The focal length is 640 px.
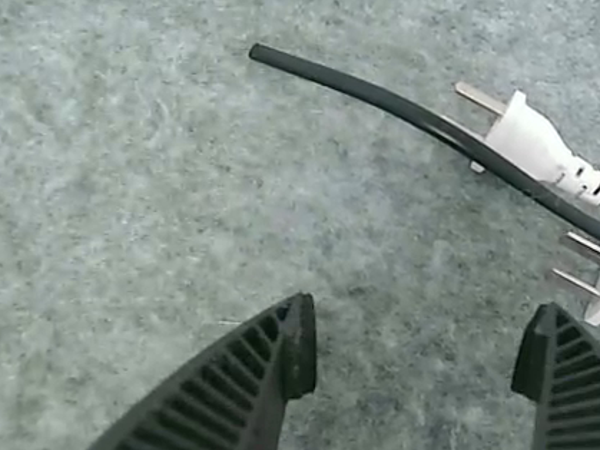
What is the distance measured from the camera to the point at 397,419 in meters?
0.159

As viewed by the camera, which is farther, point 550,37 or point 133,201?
point 550,37

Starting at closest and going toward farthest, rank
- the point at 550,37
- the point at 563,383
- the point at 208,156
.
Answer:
the point at 563,383 < the point at 208,156 < the point at 550,37

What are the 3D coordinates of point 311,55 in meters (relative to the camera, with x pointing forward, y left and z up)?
(0.202, -0.004, 0.053)

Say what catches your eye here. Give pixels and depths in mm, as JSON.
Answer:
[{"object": "loose two-prong plugs", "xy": [533, 144], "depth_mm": 175}]

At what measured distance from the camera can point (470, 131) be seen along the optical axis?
0.630 ft

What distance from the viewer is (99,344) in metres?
0.164

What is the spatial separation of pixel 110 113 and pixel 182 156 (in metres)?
0.024

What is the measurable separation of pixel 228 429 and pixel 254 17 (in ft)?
0.477

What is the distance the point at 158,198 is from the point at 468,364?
0.308 ft

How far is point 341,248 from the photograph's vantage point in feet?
0.579

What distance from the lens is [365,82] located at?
0.643 feet

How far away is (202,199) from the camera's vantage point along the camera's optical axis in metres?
0.180

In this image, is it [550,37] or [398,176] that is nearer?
[398,176]

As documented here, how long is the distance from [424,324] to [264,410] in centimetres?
7.5

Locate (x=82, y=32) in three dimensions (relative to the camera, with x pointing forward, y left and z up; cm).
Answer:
(20.1, 6.4, 5.8)

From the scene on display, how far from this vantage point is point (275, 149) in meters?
0.188

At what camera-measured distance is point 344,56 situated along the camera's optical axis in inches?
7.97
